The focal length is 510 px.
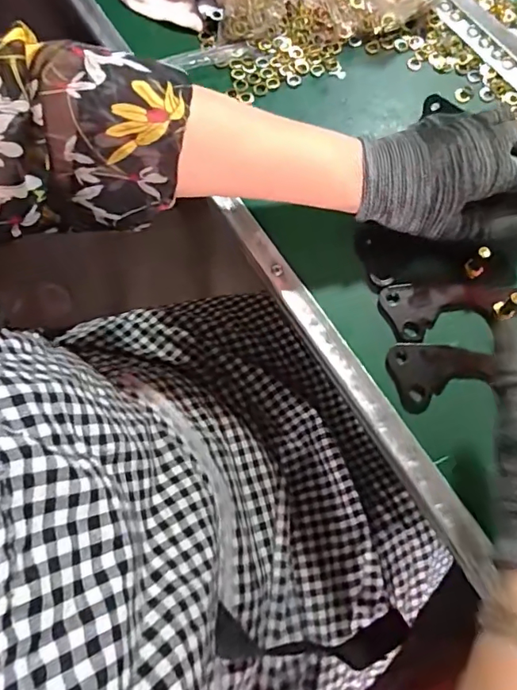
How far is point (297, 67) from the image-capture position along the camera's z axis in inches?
16.18

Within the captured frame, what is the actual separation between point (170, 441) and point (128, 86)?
0.21 m

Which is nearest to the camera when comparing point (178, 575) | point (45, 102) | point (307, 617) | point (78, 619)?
point (78, 619)

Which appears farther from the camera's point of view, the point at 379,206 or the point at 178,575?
the point at 379,206

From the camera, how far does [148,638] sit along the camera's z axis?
0.838 feet

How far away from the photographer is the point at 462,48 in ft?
1.29

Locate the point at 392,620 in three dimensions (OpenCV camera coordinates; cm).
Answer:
(11.5, 22.1, 46.2)

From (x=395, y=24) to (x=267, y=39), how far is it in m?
0.12

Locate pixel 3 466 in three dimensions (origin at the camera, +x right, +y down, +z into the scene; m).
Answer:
(-0.084, 0.038, 0.201)

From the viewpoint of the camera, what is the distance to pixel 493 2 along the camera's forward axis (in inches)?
15.72

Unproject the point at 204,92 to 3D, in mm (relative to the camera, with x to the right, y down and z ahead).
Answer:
(-33, -153, 295)

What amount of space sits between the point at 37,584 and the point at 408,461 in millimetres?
212

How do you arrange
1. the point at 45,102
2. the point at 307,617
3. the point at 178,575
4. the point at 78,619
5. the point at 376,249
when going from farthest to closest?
the point at 307,617
the point at 376,249
the point at 178,575
the point at 45,102
the point at 78,619

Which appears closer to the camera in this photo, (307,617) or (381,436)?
(381,436)

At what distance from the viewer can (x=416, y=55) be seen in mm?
403

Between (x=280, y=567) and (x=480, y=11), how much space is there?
1.667ft

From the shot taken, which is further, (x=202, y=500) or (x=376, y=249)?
(x=376, y=249)

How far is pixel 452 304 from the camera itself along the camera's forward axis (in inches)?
13.75

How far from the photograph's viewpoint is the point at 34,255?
1.27 metres

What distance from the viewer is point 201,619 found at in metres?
0.28

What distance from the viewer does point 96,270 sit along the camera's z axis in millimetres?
1297

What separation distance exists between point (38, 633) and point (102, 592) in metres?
0.03

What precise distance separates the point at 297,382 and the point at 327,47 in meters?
0.32
